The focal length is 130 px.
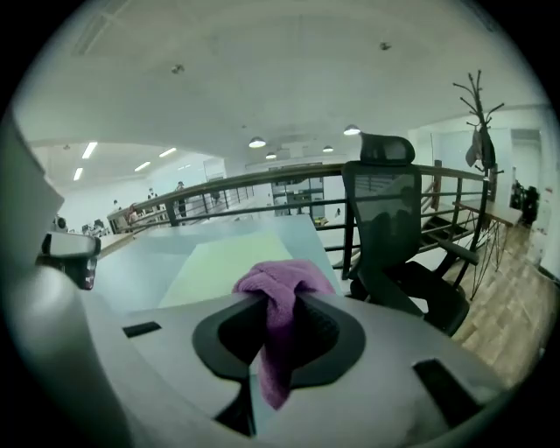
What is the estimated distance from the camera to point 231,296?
82 millimetres

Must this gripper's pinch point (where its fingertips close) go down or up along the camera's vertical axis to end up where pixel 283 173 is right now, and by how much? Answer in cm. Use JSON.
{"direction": "up", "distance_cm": 33.5}

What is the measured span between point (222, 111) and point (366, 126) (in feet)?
15.079

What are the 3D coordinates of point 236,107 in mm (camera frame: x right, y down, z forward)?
(-1220, -3079, 2812)

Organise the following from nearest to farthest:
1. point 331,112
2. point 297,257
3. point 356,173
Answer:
1. point 297,257
2. point 356,173
3. point 331,112

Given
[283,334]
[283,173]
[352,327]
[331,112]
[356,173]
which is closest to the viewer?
[352,327]

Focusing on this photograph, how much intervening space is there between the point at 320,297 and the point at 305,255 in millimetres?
305

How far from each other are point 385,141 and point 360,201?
0.338 m

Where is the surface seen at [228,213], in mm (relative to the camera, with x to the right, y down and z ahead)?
(-388, -50, 926)

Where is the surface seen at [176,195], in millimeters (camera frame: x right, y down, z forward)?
(-829, -198, 867)

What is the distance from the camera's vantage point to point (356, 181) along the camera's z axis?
53.0 cm

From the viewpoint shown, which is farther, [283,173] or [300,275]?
[283,173]

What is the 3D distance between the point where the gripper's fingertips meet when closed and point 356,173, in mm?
605

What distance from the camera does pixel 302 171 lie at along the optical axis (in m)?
0.755

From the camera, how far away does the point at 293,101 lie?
3.243 metres

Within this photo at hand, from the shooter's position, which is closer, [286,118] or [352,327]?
[352,327]

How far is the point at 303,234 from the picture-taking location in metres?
0.513

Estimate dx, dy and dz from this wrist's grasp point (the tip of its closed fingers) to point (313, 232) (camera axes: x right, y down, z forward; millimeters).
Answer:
(134, -7, 407)

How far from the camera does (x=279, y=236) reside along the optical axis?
51.7 cm

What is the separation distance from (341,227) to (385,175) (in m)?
0.457

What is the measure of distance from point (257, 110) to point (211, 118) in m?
1.441

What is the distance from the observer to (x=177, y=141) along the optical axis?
7.978 feet

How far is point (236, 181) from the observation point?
2.608 feet

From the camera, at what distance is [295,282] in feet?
0.315

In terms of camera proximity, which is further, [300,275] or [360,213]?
[360,213]

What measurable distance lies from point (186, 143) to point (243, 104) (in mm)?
1847

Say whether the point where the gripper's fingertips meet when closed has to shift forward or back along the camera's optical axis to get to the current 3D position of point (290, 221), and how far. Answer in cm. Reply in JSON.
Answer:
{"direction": "forward", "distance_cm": 56.0}
